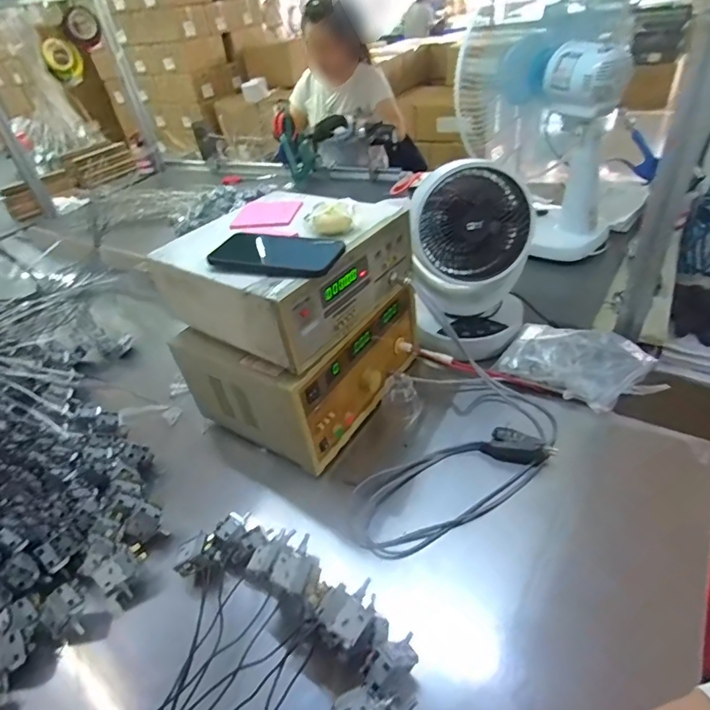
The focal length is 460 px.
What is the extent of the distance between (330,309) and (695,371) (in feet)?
2.44

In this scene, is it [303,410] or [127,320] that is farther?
[127,320]

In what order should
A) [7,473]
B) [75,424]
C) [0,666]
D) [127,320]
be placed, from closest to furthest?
1. [0,666]
2. [7,473]
3. [75,424]
4. [127,320]

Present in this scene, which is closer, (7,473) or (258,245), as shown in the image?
(258,245)

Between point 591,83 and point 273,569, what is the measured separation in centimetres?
93.3

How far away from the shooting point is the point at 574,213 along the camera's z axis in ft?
3.31

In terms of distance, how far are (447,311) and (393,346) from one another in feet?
0.46

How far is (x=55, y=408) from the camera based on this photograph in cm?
84.0

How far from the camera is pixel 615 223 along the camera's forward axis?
110.2cm

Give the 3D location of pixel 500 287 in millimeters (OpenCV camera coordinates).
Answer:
(269, -124, 854)

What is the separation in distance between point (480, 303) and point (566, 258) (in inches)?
13.47

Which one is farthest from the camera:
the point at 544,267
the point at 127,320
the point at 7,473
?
the point at 127,320

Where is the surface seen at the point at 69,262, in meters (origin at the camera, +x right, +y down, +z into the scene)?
(-0.862, -0.281, 1.399)

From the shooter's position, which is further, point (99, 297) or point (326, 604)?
point (99, 297)

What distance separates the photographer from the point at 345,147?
1657 mm

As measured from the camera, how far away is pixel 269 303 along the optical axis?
514 mm

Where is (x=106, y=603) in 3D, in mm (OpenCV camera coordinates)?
(-304, 304, 566)

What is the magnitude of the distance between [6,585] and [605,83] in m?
1.18

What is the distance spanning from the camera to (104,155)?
208.3cm

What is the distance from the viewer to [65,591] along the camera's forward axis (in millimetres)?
537

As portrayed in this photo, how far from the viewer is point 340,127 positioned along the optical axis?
1621mm

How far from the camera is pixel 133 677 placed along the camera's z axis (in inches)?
21.15

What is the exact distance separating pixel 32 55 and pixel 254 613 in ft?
8.54
